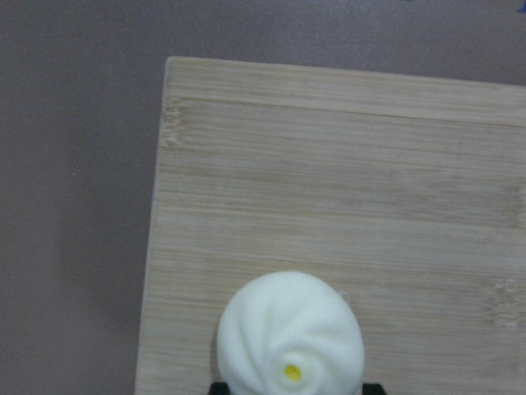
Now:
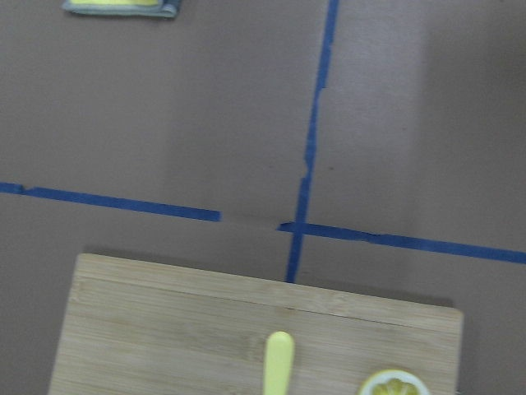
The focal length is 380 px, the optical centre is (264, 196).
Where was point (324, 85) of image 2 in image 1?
out of view
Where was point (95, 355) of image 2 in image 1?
[227, 244]
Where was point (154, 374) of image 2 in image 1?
[350, 269]
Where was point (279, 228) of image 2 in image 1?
[522, 9]
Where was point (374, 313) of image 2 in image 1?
out of view
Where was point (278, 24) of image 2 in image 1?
out of view
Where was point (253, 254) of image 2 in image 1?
[485, 56]
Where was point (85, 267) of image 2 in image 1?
[186, 80]
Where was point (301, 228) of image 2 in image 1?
out of view
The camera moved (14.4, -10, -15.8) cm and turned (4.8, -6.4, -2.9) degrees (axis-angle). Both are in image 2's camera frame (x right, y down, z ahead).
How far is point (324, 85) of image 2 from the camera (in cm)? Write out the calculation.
Same point in image 1: out of view, so can't triangulate
Depth ~ 35.4 cm
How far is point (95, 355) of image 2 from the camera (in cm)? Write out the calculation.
Same point in image 1: (227, 244)
Lens distortion: small
Corrected for the turn = (227, 244) rotated by (-4.8, 6.4, 2.9) degrees = (266, 276)
Disparity in x = 266 - 95 = 171 px
Pixels from centre = 266 - 264 = 2 px
Depth = (focal length * move right - pixels from centre * move ahead) / disparity = (380 * 14.4 - 2 * (-15.8)) / 171 = (5472 - (-31.6)) / 171 = 5503.6 / 171 = 32.2 cm
